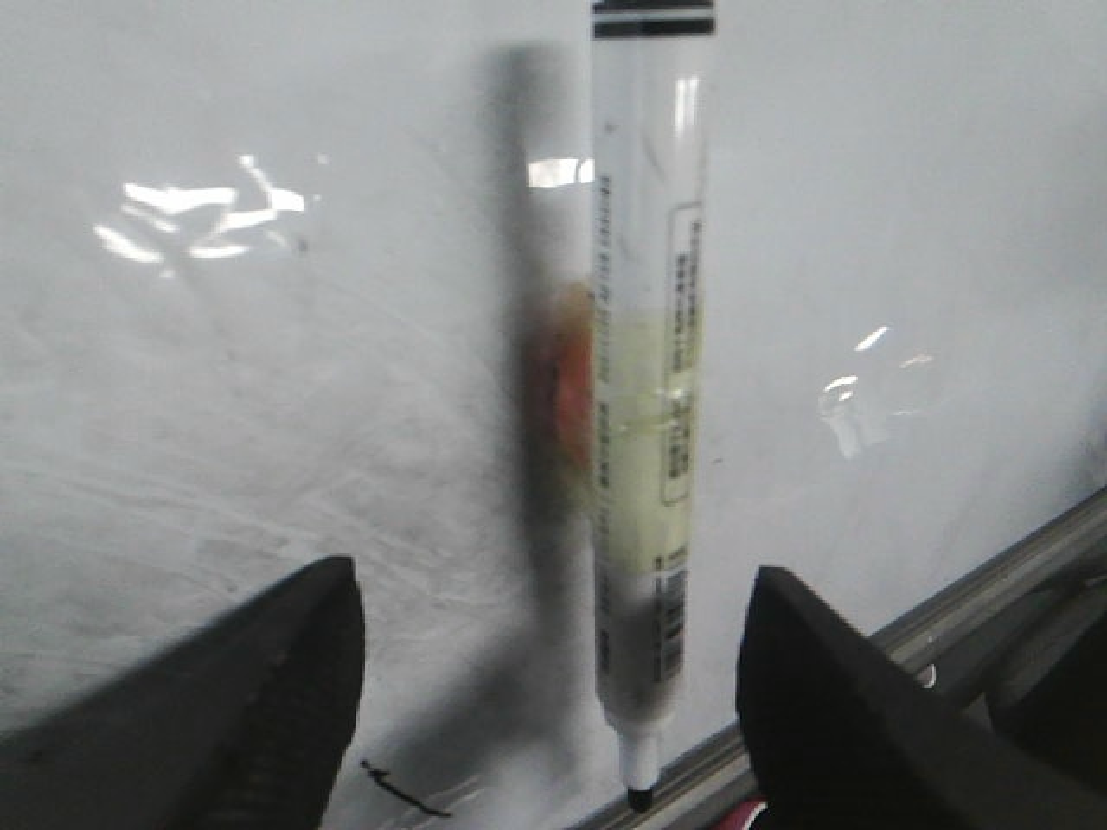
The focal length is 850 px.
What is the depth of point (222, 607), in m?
0.118
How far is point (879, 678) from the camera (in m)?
0.086
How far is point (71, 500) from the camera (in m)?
0.103
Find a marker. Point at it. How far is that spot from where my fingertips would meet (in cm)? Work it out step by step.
Where the fingertips would meet: pixel (551, 622), depth ≈ 11.6 cm
Marker: pixel (651, 52), depth ≈ 10.4 cm
Forward = object depth - fingertip depth = 10.4 - 11.6 = -1.2 cm
Right of the fingertips ≈ 1.2 cm
Down from the fingertips ≈ -7.3 cm
Straight-line distance = √(forward² + right² + down²) = √((-1.2)² + 1.2² + (-7.3)²) = 7.5 cm
